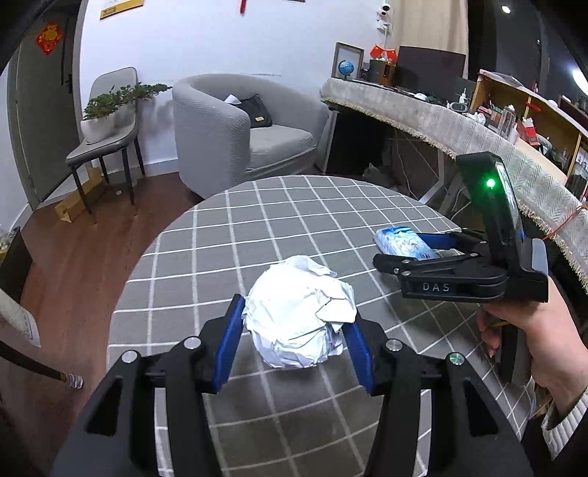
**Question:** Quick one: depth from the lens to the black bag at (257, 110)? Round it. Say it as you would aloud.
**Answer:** one hundred eleven centimetres

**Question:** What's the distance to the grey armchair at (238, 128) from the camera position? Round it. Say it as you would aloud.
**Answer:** sixty-seven centimetres

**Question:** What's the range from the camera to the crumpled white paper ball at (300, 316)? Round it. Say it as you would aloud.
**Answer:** nine centimetres

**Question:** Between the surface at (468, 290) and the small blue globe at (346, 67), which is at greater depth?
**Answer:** the small blue globe at (346, 67)

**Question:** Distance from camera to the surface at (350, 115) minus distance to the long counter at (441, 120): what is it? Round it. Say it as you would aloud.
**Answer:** sixty-two centimetres

